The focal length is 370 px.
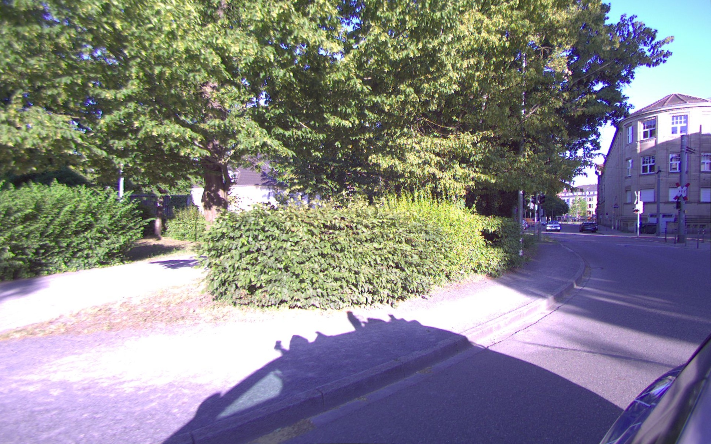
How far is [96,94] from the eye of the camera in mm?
3684

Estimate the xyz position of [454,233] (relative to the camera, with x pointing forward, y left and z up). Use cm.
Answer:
(741, -210, -31)

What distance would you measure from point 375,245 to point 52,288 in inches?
248

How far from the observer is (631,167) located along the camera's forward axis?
52417 mm

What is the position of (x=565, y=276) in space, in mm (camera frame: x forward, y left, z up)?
(9353, -5469, -1434)

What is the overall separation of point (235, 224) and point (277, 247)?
25.9 inches

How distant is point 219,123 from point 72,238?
25.3 feet

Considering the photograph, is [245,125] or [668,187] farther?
[668,187]

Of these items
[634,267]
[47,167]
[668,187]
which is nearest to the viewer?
[47,167]

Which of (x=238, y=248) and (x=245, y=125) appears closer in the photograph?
(x=245, y=125)

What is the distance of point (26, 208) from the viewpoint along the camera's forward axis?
319 inches

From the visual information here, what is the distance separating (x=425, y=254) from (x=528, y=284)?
305 centimetres

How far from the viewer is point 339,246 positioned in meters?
5.13

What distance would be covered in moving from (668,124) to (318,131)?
194ft

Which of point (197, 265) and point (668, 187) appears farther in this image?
point (668, 187)

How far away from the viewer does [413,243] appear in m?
6.52

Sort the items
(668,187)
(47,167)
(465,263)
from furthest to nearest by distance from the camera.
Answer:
1. (668,187)
2. (465,263)
3. (47,167)

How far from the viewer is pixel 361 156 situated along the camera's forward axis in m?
7.16

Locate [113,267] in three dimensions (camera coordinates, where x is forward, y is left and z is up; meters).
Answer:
(9.46, 6.10, -1.24)

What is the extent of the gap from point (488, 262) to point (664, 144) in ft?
179

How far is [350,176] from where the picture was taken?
18243 millimetres

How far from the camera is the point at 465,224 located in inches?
294

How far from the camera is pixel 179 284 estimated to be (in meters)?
7.52
